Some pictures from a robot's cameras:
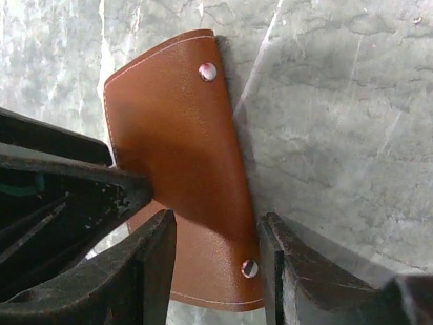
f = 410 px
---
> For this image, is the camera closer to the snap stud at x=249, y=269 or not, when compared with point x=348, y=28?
No.
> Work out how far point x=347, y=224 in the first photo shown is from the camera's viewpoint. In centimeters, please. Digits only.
12.6
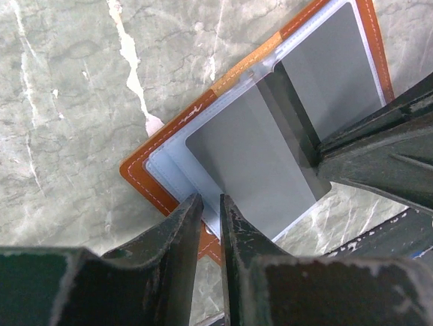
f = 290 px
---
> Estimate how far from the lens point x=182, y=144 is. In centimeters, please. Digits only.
13.9
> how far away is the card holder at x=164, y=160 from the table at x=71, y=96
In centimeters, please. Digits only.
4.7
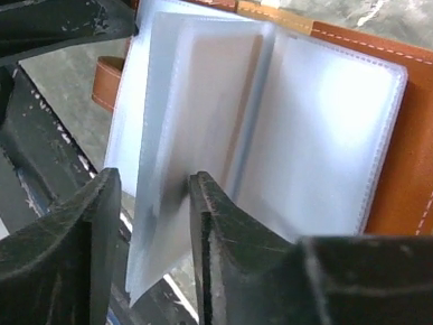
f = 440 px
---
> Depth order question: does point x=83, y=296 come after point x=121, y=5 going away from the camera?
No.
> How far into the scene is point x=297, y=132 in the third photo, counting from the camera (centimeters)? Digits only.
15.0
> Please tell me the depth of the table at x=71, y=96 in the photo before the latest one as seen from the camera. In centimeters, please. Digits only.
11.9
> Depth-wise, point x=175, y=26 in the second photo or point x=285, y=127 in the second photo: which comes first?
point x=175, y=26 in the second photo
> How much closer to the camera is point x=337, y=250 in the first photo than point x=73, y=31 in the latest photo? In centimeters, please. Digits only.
5.0
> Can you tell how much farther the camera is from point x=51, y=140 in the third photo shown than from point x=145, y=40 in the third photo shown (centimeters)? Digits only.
8.6
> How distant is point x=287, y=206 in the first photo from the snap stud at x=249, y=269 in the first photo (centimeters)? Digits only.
2.9
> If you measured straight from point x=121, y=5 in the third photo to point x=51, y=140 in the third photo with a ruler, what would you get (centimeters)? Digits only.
13.1
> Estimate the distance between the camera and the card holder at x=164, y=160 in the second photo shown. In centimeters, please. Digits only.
14.0
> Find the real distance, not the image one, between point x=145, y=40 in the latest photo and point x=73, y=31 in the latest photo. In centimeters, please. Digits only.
3.2
